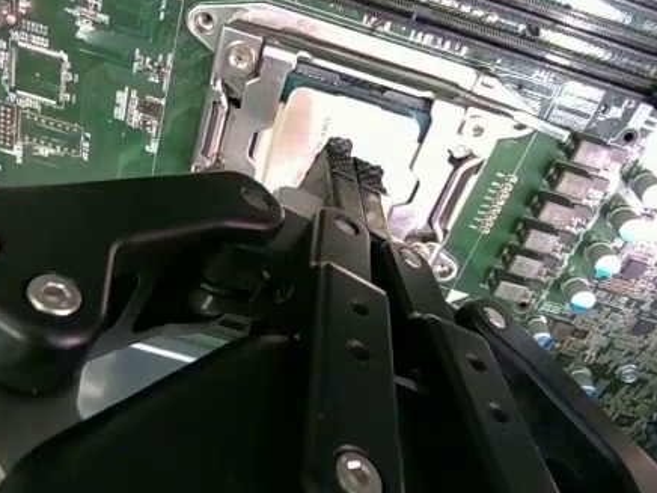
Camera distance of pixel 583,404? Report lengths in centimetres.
10.6 cm

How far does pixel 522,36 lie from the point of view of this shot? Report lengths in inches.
6.3 in

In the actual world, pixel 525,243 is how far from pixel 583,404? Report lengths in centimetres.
9.0 cm

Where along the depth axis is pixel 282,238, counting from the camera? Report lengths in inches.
4.5 in

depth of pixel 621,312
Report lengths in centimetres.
21.2 cm

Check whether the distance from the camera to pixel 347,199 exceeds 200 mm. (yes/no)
no

